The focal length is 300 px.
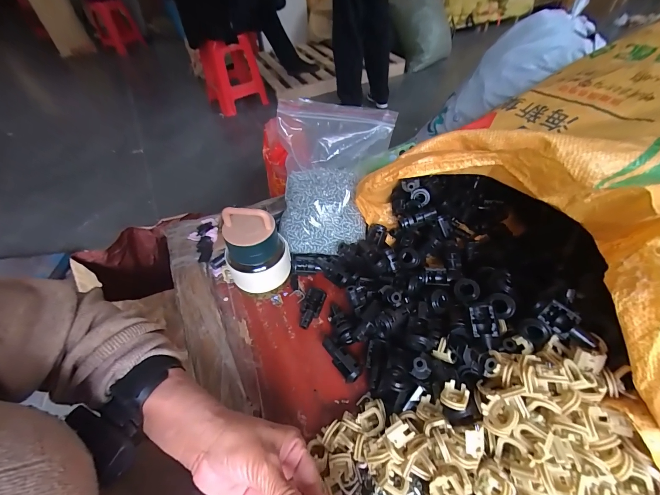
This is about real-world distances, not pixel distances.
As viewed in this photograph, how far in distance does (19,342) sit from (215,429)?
0.538ft

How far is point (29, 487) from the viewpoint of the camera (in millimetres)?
159

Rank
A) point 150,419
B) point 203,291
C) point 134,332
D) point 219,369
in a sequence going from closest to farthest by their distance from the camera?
1. point 150,419
2. point 134,332
3. point 219,369
4. point 203,291

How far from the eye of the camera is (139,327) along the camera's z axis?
285 mm

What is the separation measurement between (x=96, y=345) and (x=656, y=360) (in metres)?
0.44

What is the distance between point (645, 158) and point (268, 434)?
38.9cm

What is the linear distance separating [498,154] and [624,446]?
0.883ft

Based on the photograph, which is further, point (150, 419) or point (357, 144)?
point (357, 144)

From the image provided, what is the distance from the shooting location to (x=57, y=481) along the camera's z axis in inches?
6.64

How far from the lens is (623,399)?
0.25 m

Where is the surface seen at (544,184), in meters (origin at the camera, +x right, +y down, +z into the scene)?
(0.198, -0.059, 0.274)

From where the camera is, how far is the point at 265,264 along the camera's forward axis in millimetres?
362

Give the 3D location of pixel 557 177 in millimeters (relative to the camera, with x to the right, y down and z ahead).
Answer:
(196, -60, 255)

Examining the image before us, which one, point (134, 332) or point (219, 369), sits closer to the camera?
point (134, 332)

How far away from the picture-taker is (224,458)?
220mm

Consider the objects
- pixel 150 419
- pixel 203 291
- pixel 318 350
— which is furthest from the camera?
pixel 203 291

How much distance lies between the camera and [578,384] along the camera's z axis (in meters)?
0.25

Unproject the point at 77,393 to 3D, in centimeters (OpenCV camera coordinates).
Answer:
(-21.6, 12.5, 25.4)

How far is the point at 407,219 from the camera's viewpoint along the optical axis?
0.41 metres

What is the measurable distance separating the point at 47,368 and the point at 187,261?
20.2cm

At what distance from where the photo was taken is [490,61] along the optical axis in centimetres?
81.2

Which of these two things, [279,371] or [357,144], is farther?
[357,144]

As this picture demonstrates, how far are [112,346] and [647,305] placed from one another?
0.42 meters
